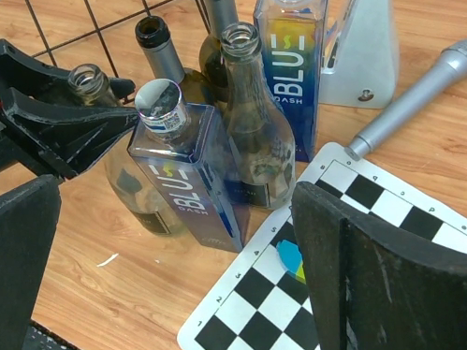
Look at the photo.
**Question:** Checking: how far is the bottle near column 178, row 149 from my camera right now?
**Answer:** 0.301 m.

